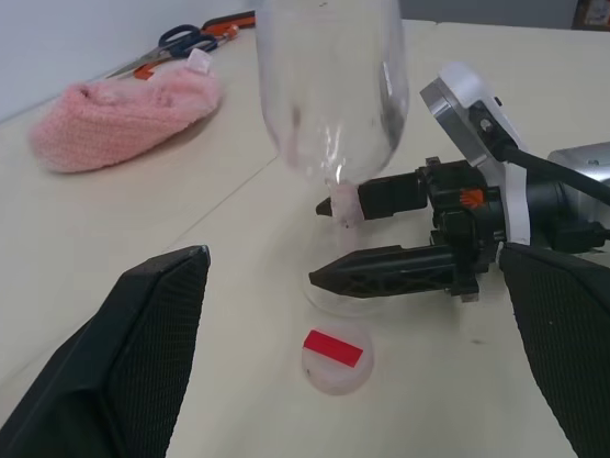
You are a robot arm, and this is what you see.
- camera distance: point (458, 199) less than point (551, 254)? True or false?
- False
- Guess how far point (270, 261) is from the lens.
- 29.5 centimetres
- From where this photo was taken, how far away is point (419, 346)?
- 23.3 centimetres
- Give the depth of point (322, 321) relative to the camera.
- 25.4 centimetres
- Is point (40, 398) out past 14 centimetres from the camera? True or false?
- False
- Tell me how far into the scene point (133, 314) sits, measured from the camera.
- 6.8 centimetres
